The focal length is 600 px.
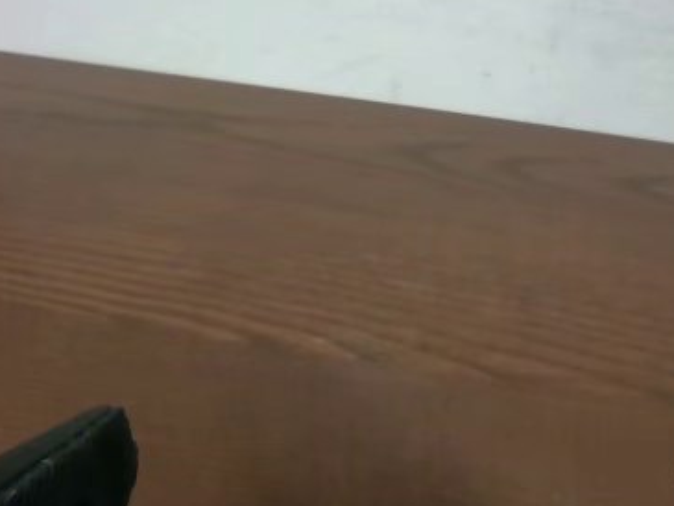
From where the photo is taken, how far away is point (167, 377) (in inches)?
12.59

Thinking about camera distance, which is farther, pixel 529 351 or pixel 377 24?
pixel 377 24

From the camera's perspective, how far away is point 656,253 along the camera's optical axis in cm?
41.7

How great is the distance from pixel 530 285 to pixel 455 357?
0.089 meters

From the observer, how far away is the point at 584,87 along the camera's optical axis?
0.546m

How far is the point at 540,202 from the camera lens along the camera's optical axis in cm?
46.9

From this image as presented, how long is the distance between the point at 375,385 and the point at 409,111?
0.356 meters

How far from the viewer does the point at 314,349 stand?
1.104 feet

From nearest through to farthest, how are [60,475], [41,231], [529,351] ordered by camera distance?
[60,475]
[529,351]
[41,231]

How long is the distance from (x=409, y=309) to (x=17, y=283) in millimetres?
231

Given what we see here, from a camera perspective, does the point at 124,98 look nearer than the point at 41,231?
No

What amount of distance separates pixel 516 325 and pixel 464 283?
46mm

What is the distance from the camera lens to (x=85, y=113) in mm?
568

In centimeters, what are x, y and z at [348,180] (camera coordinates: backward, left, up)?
(-48.9, -1.0, 5.9)

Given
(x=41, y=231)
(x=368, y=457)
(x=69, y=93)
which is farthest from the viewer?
(x=69, y=93)

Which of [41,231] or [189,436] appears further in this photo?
[41,231]

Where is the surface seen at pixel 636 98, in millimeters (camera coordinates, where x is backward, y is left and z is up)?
(-540, -287, 148)

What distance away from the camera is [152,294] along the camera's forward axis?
37.1 centimetres

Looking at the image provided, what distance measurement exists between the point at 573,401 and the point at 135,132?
0.421 meters

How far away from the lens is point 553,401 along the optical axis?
0.309 metres

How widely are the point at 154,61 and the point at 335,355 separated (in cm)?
44.7

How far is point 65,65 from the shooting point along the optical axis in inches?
26.01

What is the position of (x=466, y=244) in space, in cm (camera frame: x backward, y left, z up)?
(-42.1, -9.3, 0.6)
